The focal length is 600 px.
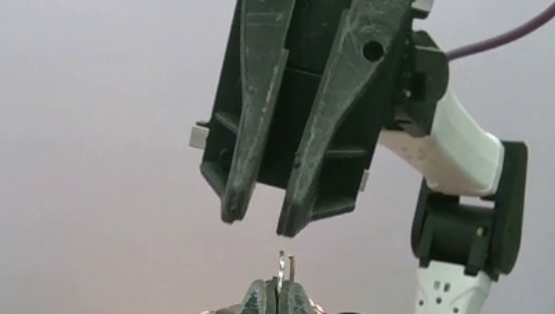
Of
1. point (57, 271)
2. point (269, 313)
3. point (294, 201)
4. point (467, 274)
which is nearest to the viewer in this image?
point (269, 313)

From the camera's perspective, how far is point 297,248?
0.841 metres

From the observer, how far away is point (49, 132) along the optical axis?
88.1 cm

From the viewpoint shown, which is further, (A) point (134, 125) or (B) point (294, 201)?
(A) point (134, 125)

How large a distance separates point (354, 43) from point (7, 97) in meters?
0.786

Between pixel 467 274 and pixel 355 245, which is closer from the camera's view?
pixel 467 274

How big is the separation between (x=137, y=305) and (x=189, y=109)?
30.2 centimetres

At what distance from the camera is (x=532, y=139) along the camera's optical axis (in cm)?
78.6

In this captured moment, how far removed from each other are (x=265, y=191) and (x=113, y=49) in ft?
0.954

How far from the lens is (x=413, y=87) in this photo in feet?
1.190

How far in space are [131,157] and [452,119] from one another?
1.774 feet

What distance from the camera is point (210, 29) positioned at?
0.837 metres

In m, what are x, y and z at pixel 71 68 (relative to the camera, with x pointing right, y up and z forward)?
(-0.293, 0.123, 0.868)

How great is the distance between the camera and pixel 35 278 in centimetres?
90.3

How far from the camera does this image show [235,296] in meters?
0.862

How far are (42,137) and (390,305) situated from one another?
1.836 feet

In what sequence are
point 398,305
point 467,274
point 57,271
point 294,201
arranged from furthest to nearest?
point 57,271 → point 398,305 → point 467,274 → point 294,201

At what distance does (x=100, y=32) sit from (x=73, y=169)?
19.9 cm

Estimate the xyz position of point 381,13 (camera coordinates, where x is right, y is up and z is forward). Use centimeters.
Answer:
(3.8, 5.2, 22.7)

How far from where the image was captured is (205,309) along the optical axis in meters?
0.870

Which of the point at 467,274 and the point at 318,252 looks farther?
the point at 318,252

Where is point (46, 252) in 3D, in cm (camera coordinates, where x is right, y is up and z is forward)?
(-35.2, -14.5, 89.7)

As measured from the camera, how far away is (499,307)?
809mm
